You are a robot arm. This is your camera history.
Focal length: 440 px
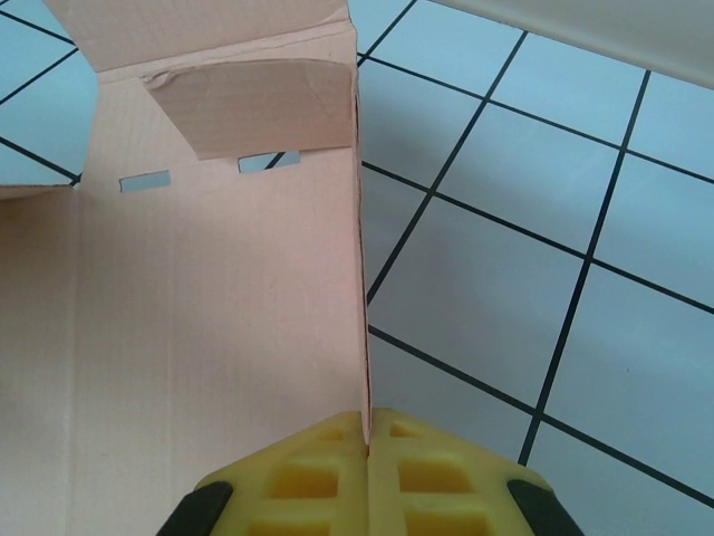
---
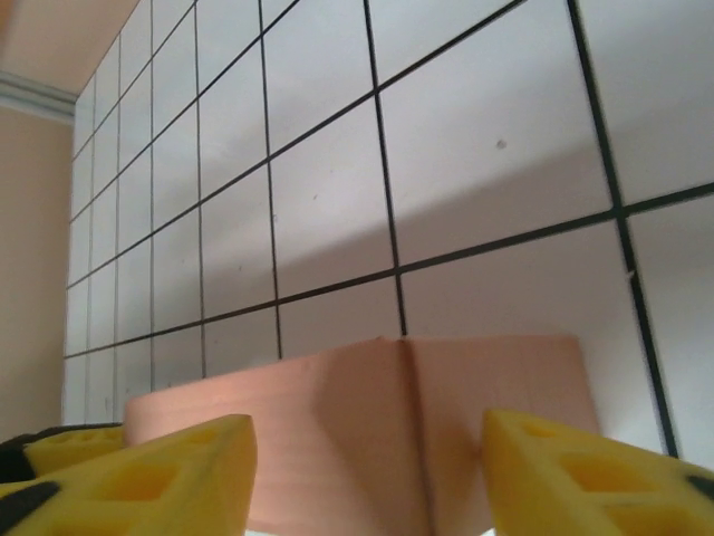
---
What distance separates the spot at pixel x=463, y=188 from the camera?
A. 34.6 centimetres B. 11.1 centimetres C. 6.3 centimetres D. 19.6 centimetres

D

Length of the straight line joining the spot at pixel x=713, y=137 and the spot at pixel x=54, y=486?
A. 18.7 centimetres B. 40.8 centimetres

A

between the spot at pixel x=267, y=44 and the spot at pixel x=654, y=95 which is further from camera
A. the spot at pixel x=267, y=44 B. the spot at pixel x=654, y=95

A

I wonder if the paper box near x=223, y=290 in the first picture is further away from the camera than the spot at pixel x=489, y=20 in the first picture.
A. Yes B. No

B

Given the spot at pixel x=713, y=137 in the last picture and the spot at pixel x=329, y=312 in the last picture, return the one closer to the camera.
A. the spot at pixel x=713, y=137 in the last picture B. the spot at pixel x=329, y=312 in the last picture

A

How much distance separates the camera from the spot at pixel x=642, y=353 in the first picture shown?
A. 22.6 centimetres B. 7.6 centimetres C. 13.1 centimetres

A

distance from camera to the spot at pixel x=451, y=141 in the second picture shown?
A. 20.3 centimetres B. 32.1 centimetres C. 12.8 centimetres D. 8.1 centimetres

A

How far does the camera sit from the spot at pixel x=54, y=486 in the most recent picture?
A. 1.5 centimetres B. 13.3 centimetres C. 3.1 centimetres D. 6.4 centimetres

D

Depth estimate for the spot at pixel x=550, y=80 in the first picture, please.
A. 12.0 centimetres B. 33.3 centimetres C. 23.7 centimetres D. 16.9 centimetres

B

